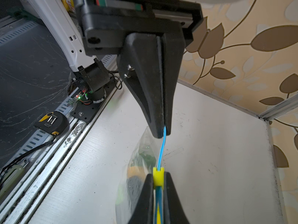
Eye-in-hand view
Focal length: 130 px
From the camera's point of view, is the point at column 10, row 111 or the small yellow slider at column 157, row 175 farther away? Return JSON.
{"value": "point at column 10, row 111"}
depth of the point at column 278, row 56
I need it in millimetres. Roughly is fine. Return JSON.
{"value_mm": 420}
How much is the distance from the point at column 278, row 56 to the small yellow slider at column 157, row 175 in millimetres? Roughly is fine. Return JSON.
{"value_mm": 621}
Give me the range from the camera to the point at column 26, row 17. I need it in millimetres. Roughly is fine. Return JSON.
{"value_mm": 616}
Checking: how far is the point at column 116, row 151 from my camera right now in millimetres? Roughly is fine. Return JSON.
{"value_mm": 416}
